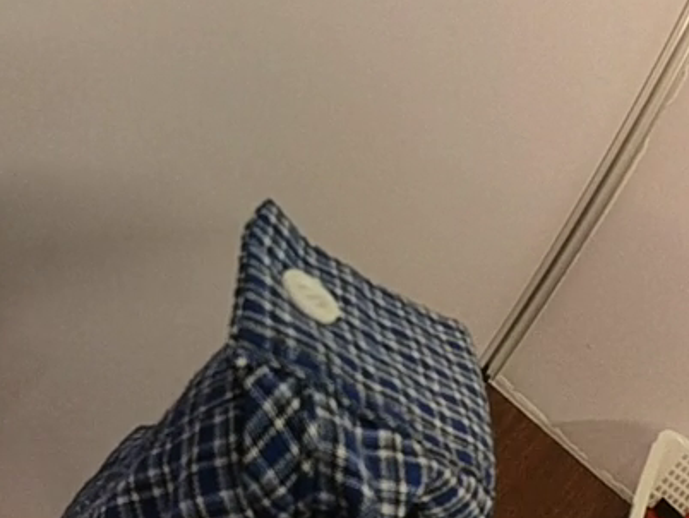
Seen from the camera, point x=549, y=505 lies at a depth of 0.607 meters.
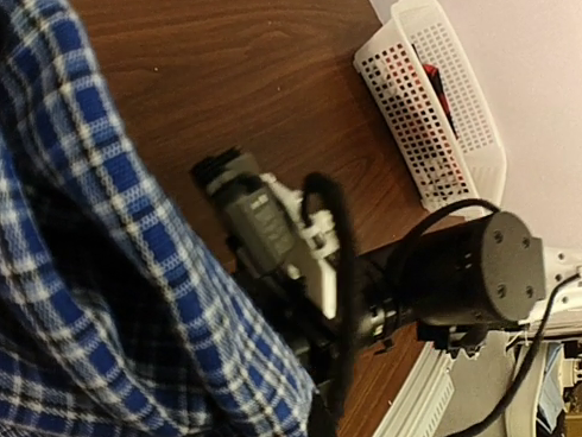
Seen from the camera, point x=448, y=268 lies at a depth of 0.188 meters.
